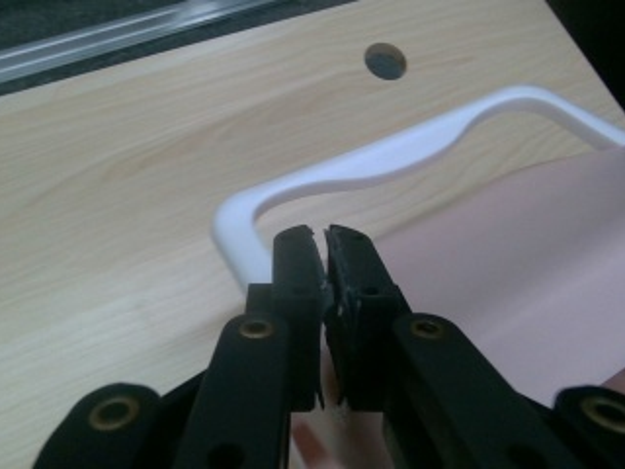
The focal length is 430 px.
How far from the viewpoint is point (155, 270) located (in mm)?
358

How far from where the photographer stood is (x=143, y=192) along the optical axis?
374 mm

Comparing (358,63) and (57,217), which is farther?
(358,63)

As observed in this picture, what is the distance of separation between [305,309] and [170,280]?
30.5cm

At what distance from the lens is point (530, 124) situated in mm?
493

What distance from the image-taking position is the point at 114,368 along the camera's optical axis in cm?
33.0

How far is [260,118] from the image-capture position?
0.421 metres

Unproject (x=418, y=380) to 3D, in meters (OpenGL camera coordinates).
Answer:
(0.016, -0.022, -0.064)

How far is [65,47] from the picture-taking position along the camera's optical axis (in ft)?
3.376

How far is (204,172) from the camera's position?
1.287 ft

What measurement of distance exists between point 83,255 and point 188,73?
0.675 feet

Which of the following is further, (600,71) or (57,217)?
(600,71)

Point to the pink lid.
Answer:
(549, 264)

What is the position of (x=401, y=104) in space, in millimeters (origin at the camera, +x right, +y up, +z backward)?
(94, 139, -461)

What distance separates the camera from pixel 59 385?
317 mm

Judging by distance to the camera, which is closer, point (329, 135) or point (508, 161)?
point (329, 135)

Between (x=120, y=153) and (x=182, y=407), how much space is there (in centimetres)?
36.7

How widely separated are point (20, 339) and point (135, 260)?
0.352ft
